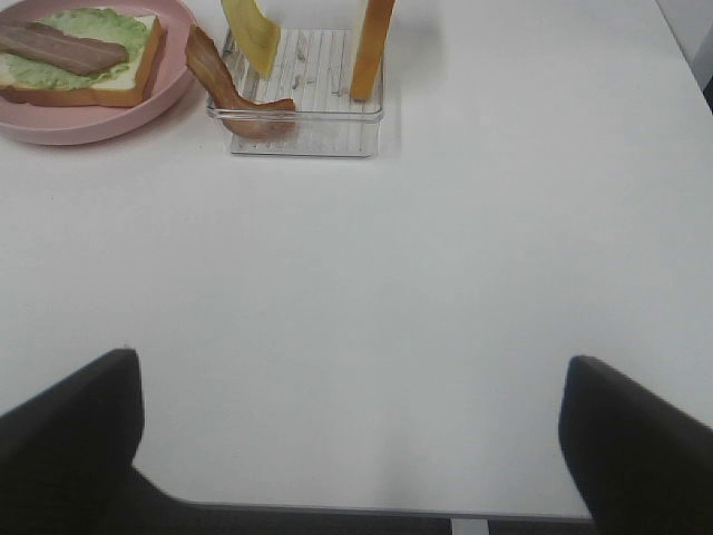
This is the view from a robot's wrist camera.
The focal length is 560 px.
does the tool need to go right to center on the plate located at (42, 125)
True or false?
false
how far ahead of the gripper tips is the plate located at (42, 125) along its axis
37.3 centimetres
